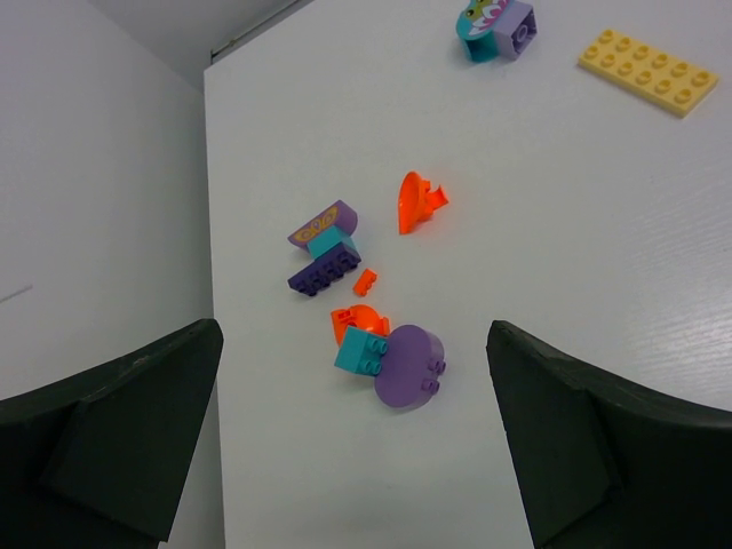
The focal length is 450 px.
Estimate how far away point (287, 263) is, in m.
0.46
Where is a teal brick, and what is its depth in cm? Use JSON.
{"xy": [361, 348], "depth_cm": 32.3}
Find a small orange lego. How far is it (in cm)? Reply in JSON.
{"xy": [418, 203], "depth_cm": 39.1}
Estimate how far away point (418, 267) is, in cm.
39.2
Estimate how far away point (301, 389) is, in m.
0.41
